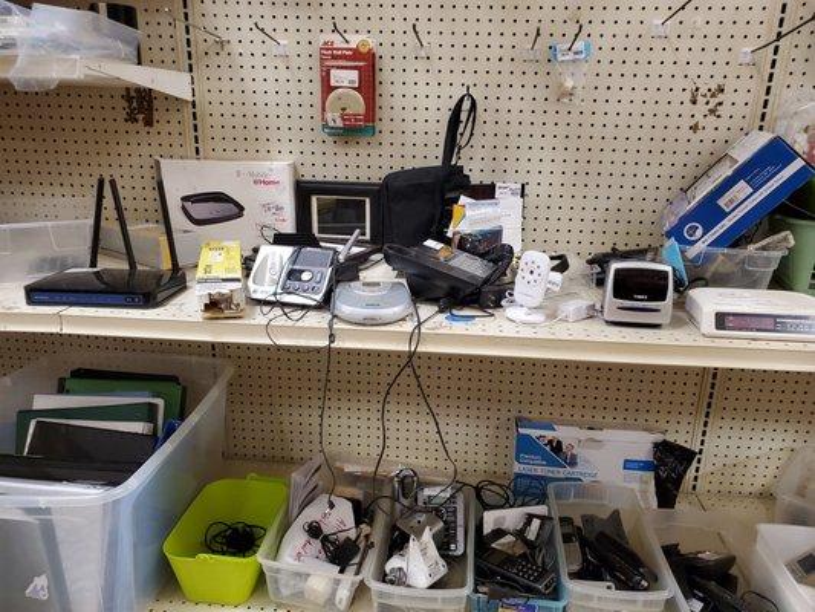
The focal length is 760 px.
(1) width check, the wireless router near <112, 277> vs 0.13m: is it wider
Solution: yes
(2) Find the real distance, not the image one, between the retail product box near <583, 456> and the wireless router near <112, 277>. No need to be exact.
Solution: roughly 0.9m
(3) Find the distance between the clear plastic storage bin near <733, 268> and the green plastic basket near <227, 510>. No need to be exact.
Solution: roughly 1.0m
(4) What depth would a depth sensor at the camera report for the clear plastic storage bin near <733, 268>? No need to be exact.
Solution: roughly 1.2m
